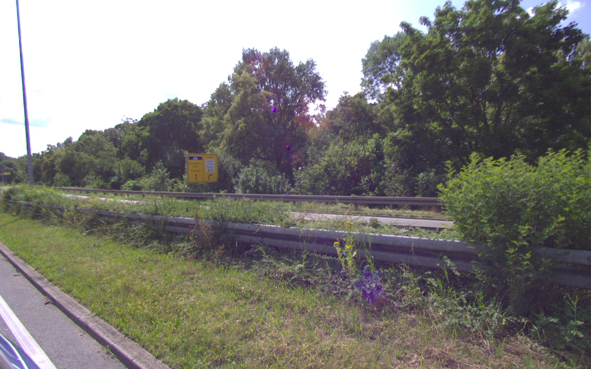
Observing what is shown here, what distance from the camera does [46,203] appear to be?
42.4ft

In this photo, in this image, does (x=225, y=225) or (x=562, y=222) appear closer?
(x=562, y=222)

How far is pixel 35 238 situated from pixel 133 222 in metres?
3.41

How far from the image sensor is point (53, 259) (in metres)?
6.51

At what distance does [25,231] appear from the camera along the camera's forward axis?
1082 centimetres

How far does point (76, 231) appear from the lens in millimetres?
9530

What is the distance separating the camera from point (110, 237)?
8.27 m

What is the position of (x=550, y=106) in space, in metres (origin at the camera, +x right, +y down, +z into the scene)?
(9.64, -2.86, 13.18)

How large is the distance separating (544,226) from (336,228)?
211 cm

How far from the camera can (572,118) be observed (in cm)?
1402

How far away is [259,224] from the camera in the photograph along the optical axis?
17.3 feet

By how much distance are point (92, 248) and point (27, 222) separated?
7.90 meters

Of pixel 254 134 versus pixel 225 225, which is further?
pixel 254 134

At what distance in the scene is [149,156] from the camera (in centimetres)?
6711

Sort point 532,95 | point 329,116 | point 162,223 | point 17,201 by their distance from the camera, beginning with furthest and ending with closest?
point 329,116 → point 17,201 → point 532,95 → point 162,223

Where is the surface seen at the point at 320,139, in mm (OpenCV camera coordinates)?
(3572, -6096, 49348)

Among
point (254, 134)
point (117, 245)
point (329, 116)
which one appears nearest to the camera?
point (117, 245)

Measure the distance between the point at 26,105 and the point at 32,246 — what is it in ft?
34.6

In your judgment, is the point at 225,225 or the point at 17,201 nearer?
the point at 225,225

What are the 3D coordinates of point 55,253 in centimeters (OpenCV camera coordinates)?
(-482, 135, 711)

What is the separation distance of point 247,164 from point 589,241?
32.0 meters

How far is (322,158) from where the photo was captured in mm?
22801

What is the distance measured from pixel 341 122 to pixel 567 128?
1301 inches
